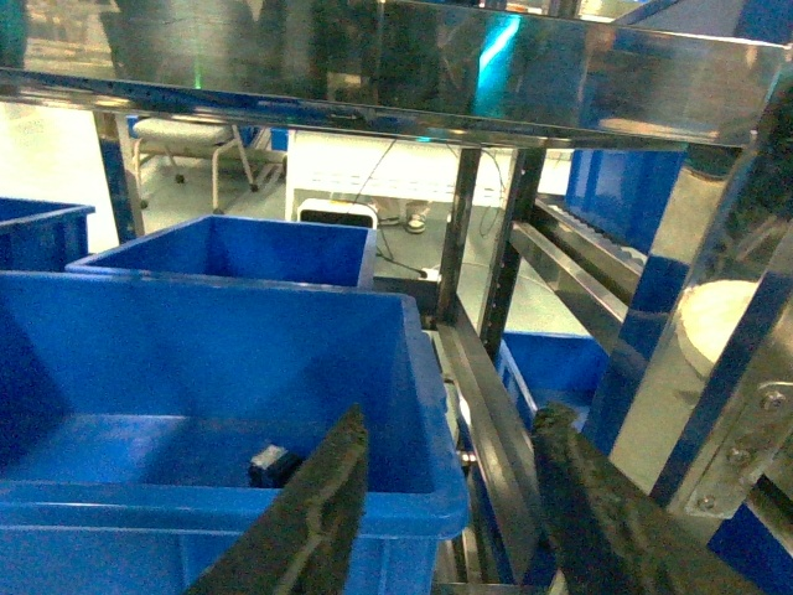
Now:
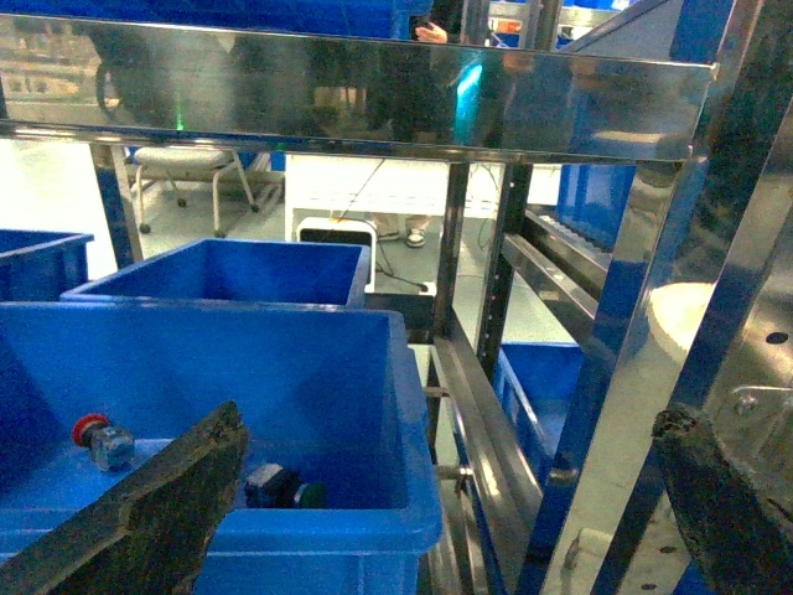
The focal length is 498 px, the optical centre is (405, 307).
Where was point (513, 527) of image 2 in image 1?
[519, 515]
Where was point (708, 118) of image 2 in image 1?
[775, 102]
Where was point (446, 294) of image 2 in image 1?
[450, 281]
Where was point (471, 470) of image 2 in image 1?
[475, 456]
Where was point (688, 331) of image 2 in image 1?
[727, 324]
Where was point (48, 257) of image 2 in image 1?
[49, 227]
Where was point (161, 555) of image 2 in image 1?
on the gripper
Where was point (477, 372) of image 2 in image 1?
[482, 359]
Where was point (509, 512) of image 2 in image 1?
[515, 500]
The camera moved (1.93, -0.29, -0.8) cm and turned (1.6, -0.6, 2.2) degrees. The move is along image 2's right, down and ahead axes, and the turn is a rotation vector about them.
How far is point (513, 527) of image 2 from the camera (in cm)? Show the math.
Match in image 1: (519, 515)
Lens distortion: small
Without the rotation = (519, 515) rotated by (-1.6, 0.6, -2.2) degrees = (534, 527)
Parallax in x = 534 − 513 = 21 px
Pixels from centre = 534 − 405 = 129 px
Depth = (focal length × move right − pixels from centre × move ahead) / parallax = (498 × 1.93 − 129 × (-0.8)) / 21 = (961.14 − (-103.2)) / 21 = 1064.34 / 21 = 50.7 cm
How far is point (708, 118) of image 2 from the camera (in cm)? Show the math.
Match in image 1: (775, 102)
Lens distortion: small
Without the rotation = (775, 102) rotated by (-1.6, 0.6, -2.2) degrees = (771, 103)
Parallax in x = 771 − 708 = 63 px
Pixels from centre = 771 − 405 = 366 px
Depth = (focal length × move right − pixels from centre × move ahead) / parallax = (498 × 1.93 − 366 × (-0.8)) / 63 = (961.14 − (-292.8)) / 63 = 1253.94 / 63 = 19.9 cm
